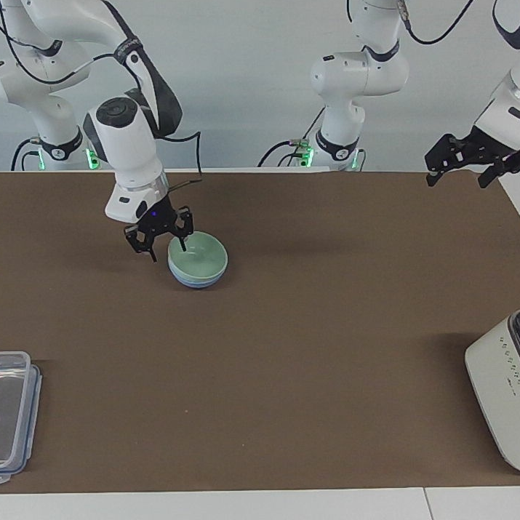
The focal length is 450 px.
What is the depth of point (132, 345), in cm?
94.3
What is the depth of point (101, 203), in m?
1.176
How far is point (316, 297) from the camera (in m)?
1.019
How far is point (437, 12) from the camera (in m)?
1.543
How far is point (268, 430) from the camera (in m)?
0.848
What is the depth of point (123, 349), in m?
0.938
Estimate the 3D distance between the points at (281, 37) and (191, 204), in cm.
83.3
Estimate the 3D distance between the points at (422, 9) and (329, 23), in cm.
31.8
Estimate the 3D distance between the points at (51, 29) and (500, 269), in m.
1.110
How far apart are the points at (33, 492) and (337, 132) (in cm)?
113.0
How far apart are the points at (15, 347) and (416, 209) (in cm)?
103.7
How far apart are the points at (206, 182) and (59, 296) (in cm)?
49.3
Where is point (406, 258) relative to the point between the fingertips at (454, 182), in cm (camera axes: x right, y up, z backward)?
6.2, -13.0, -31.6
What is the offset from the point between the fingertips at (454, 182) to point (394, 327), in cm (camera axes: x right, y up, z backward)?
-1.3, -28.0, -20.9
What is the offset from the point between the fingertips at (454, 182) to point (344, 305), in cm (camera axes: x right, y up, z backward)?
-11.1, -23.5, -24.5
